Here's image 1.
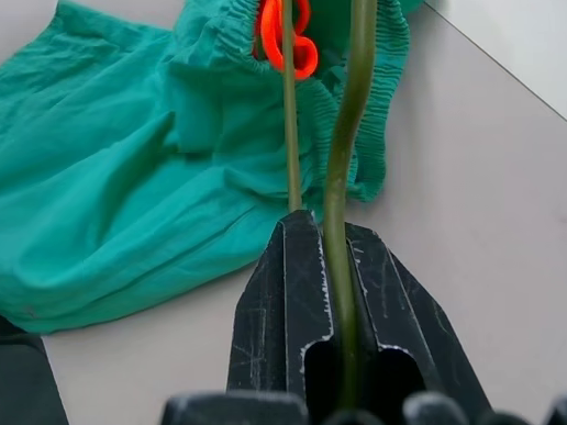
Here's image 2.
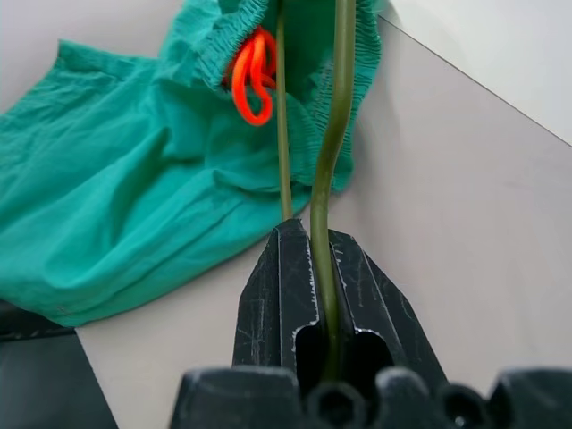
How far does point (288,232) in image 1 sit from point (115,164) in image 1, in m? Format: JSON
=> {"estimate_m": 0.198}
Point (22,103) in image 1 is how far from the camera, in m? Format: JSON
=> {"estimate_m": 0.303}
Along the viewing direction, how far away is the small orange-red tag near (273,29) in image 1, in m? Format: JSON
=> {"estimate_m": 0.174}
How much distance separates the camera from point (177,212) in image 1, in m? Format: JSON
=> {"estimate_m": 0.217}
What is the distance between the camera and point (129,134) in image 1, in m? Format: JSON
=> {"estimate_m": 0.289}
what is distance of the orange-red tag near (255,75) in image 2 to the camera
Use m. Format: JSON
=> {"estimate_m": 0.167}
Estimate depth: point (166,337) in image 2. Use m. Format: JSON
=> {"estimate_m": 0.218}
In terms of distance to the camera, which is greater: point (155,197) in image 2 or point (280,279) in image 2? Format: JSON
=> {"estimate": "point (155,197) in image 2"}
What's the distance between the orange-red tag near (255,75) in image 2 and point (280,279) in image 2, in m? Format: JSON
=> {"estimate_m": 0.128}
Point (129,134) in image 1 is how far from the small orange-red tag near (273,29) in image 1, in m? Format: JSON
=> {"estimate_m": 0.154}
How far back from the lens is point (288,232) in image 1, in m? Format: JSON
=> {"estimate_m": 0.076}
